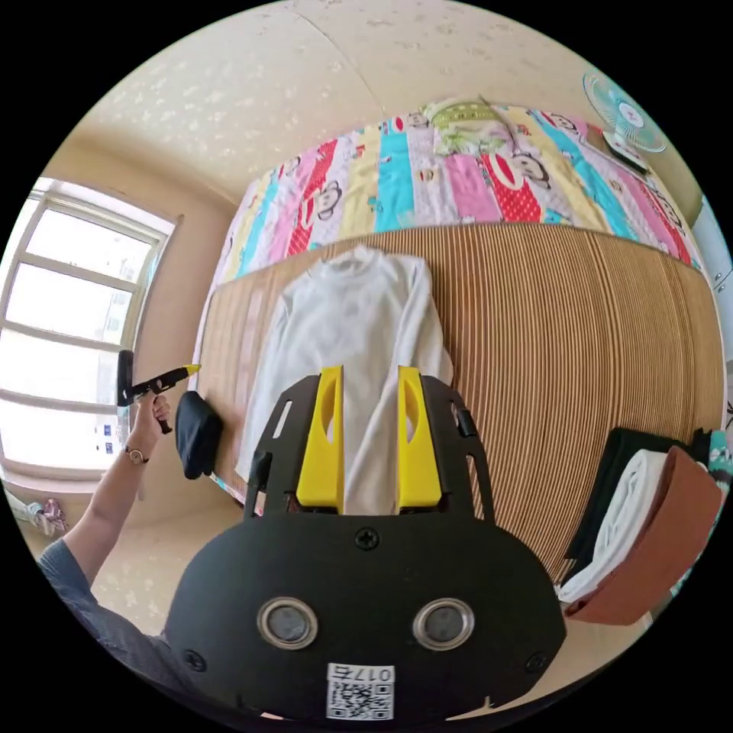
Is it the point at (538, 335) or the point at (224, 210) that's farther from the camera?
the point at (224, 210)

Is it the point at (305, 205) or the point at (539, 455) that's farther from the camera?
the point at (305, 205)

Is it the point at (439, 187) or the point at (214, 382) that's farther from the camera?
the point at (214, 382)

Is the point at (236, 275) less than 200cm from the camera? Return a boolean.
true

